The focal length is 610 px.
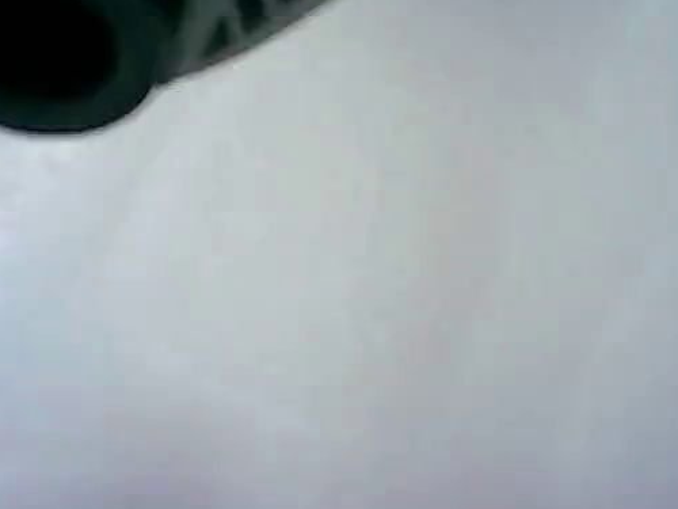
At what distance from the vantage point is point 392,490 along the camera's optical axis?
0.23 metres

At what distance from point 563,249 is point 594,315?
0.092 ft

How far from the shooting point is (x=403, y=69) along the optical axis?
180 millimetres

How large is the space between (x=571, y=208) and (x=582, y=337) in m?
0.05

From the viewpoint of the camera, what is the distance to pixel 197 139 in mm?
186

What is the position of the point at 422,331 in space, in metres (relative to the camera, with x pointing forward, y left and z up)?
(0.211, -0.029, -0.027)

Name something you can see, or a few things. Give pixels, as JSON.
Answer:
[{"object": "black sleeve", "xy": [29, 56]}]

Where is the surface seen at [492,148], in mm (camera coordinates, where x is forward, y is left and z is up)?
(189, -47, 33)

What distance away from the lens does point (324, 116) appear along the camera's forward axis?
0.18m

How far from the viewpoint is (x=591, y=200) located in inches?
7.69

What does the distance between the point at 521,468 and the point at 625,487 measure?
0.138ft

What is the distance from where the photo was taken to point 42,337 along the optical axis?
0.684ft

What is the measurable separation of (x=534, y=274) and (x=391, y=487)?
0.10 metres

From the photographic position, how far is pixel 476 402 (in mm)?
221

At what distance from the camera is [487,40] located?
178mm
